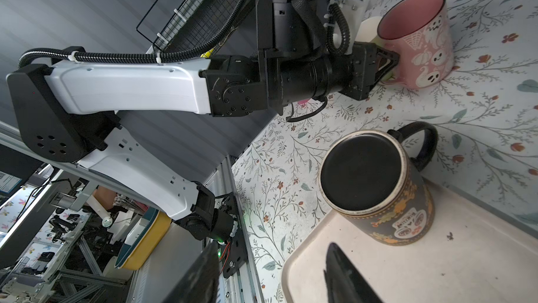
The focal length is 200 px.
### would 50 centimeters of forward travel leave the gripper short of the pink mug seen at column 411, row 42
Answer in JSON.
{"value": false}

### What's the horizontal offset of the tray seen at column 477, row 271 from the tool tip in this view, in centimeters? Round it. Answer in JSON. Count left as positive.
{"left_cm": -21}

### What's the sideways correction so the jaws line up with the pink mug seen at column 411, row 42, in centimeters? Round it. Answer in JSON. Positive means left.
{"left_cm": -21}

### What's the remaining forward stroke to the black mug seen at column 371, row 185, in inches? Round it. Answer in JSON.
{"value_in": 4}

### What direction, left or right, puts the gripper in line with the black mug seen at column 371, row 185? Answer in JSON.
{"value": "right"}

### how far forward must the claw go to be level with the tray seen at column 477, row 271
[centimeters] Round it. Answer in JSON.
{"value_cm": 6}

